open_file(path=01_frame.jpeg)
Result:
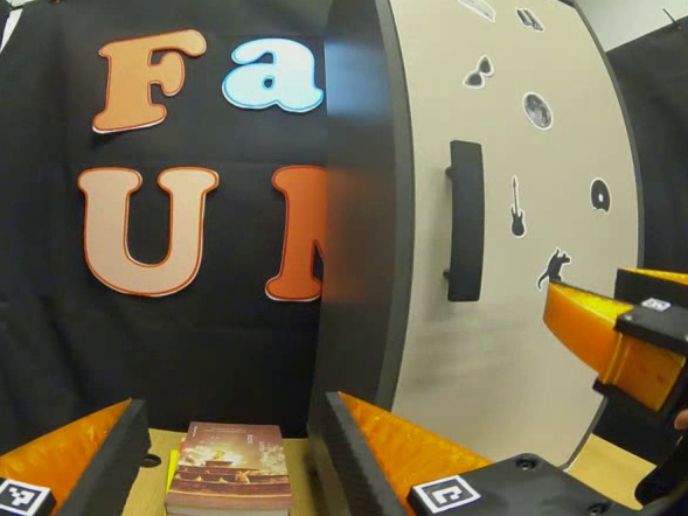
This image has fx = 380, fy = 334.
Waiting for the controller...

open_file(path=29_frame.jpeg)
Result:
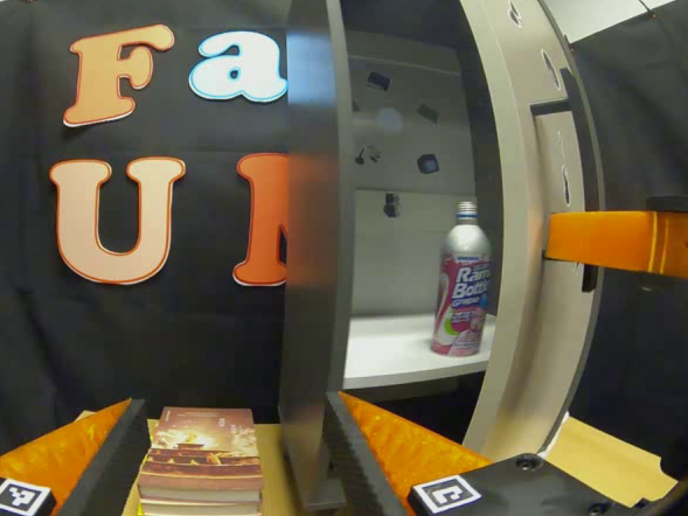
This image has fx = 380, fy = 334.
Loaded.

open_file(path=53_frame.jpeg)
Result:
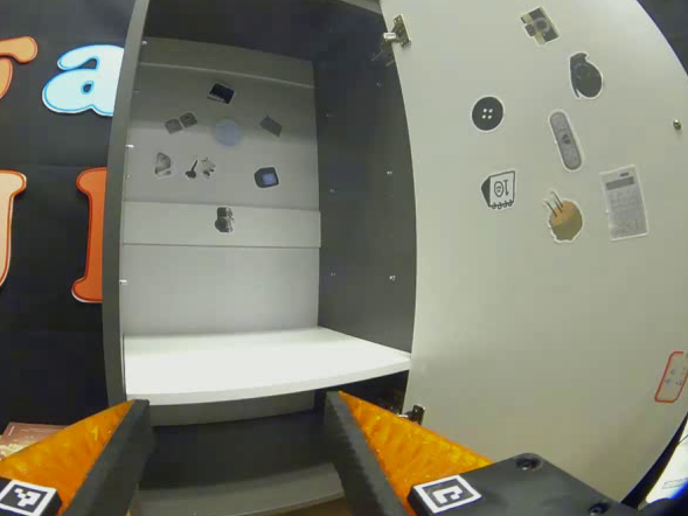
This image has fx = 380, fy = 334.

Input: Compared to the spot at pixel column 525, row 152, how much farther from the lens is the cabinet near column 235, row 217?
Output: 0.293 m
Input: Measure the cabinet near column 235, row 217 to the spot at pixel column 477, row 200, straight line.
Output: 0.409 m
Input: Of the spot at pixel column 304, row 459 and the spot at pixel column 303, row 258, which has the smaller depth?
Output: The spot at pixel column 304, row 459
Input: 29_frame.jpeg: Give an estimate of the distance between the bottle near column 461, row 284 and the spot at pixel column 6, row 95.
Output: 1.058 m
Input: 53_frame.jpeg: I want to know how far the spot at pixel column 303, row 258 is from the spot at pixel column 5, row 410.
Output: 0.755 m
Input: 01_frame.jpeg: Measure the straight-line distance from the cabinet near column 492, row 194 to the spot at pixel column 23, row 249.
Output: 0.907 m
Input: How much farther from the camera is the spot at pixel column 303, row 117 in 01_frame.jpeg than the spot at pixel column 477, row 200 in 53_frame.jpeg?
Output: 0.382 m
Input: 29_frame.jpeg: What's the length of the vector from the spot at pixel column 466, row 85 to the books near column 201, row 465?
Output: 0.908 m
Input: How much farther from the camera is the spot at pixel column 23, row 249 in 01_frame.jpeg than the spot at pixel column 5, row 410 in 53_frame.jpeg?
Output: 0.128 m
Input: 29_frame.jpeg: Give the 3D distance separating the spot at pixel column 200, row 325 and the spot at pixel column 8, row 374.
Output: 0.521 m
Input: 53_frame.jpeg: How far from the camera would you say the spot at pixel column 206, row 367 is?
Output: 0.383 m
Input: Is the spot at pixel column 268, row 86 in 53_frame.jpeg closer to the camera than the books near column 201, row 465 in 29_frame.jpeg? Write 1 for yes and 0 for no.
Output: 0
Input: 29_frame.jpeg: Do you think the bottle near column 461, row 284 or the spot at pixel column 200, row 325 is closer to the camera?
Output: The bottle near column 461, row 284
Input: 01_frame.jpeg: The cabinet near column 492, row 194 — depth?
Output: 0.346 m
